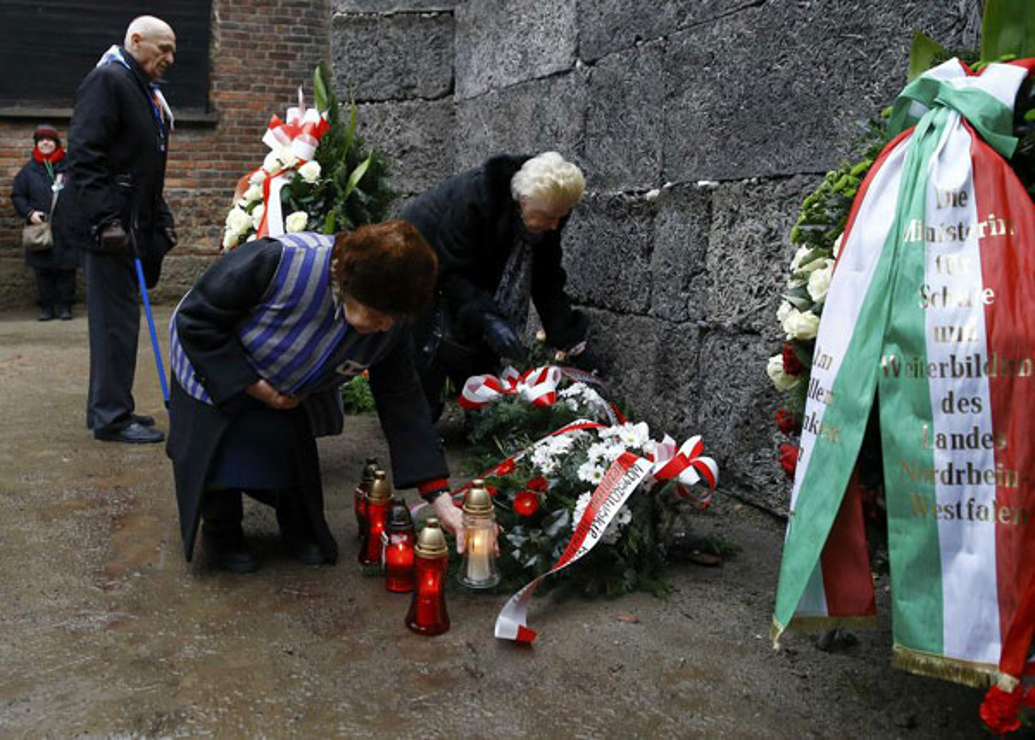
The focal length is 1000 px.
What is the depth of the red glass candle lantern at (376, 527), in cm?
324.0
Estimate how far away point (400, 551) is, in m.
3.01
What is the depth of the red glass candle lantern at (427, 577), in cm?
273.6
